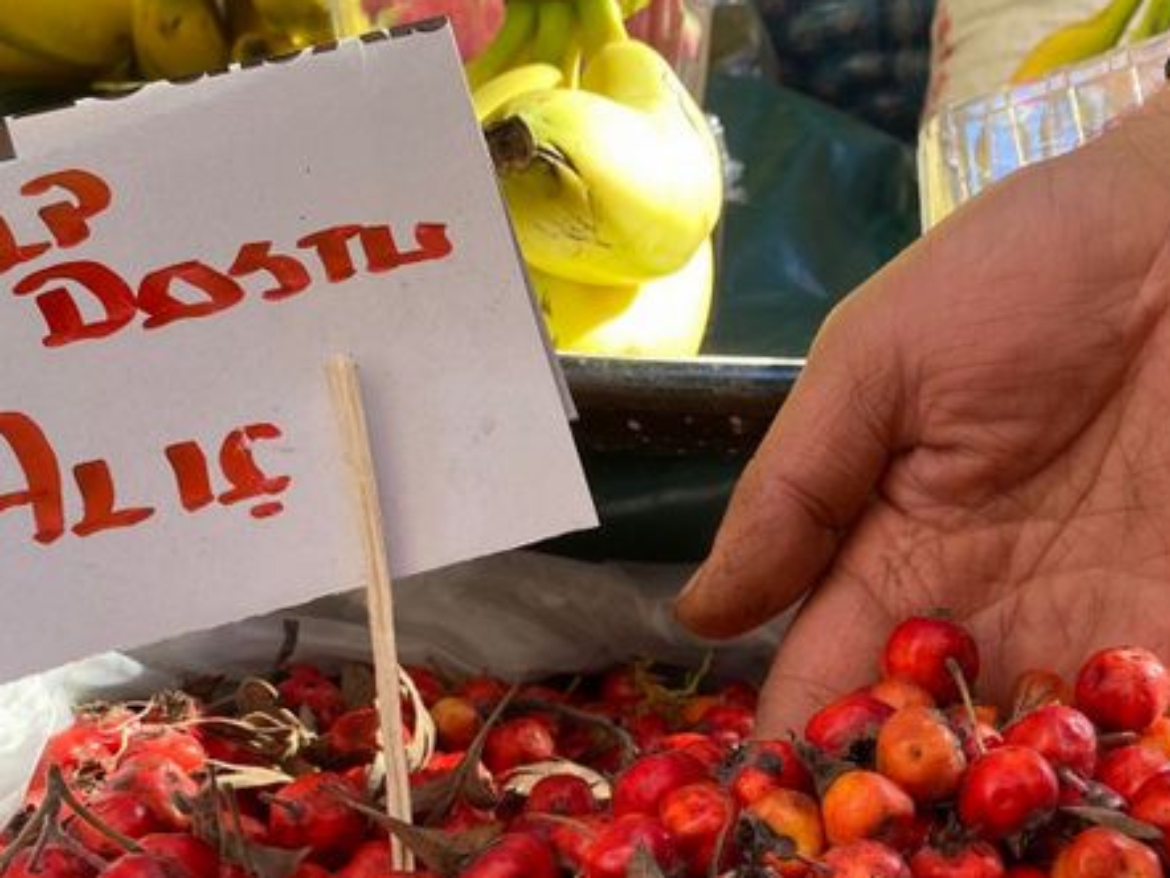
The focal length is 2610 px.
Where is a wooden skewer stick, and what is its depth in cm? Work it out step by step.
Position in the image: (379, 593)
Edge pixels: (342, 355), (411, 868)
Apparent size = √((411 - 342)² + (868 - 355)²) = 518 px
Physical size ≈ 10.1 cm
Depth = focal length × physical size / apparent size = 2610 × 10.1 / 518 = 50.9 cm
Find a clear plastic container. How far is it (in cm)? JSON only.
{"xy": [1060, 128], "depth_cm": 77.8}
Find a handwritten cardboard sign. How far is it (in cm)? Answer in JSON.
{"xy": [152, 363], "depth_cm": 49.3}
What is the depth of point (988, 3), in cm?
92.3
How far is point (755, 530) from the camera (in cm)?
56.3
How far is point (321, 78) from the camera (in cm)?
48.4
